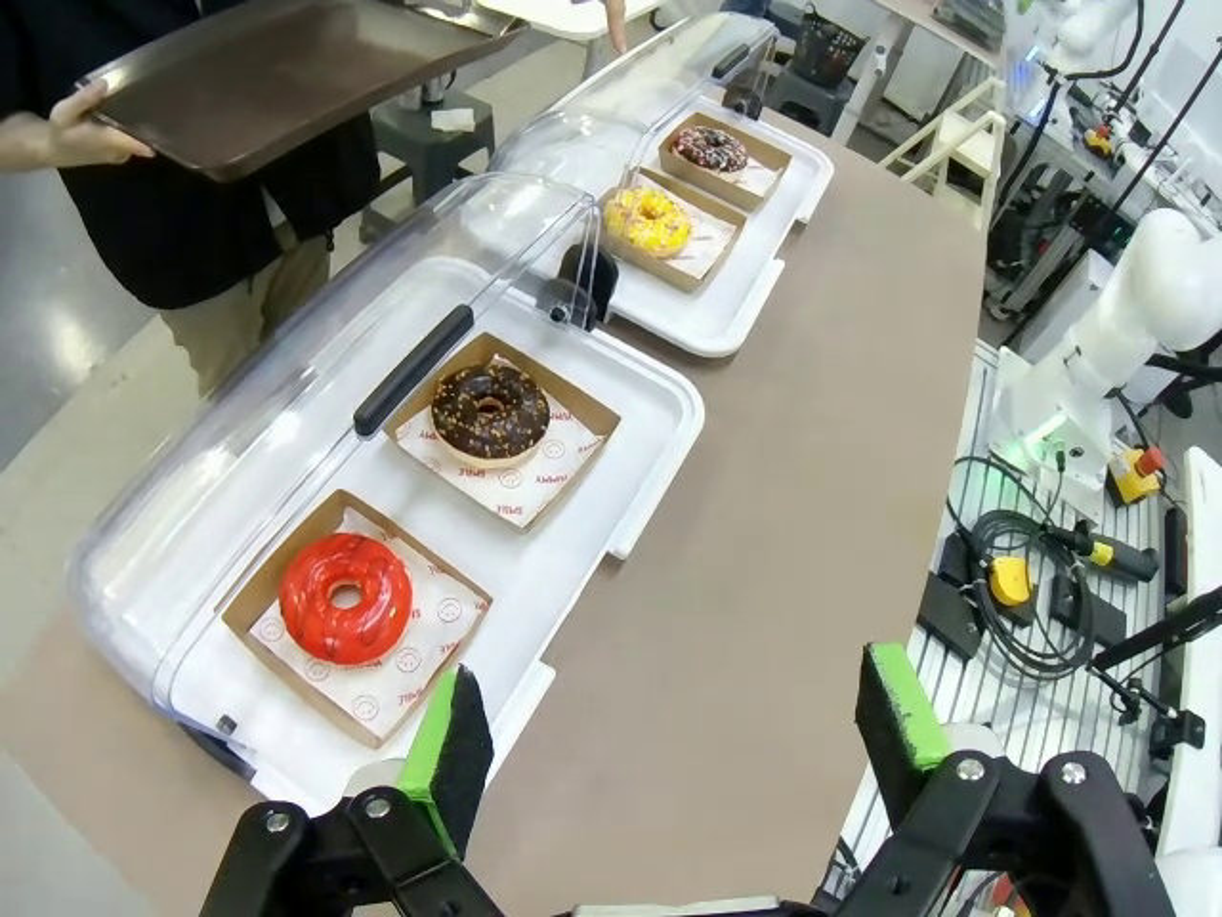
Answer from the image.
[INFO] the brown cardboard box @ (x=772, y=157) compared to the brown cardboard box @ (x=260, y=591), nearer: the brown cardboard box @ (x=260, y=591)
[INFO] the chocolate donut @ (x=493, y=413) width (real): 8.9 centimeters
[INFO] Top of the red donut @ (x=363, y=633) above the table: 3.8 centimeters
